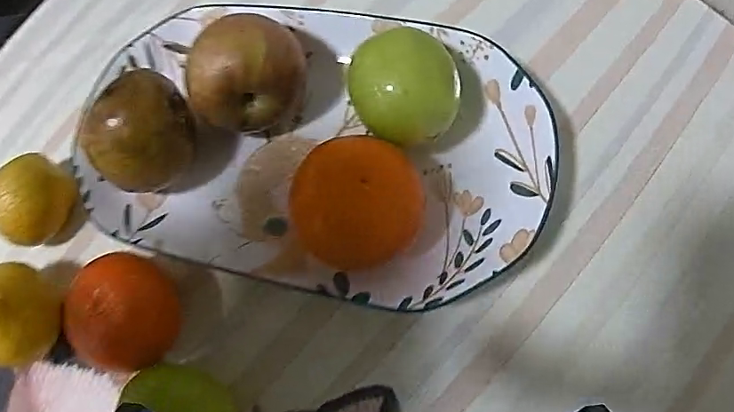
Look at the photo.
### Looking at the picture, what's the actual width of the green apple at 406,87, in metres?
0.053 m

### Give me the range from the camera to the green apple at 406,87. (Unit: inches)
9.7 in

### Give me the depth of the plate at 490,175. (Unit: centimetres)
27.7 cm

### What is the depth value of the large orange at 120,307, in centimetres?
25.2 cm

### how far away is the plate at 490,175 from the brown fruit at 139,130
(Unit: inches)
7.1 in

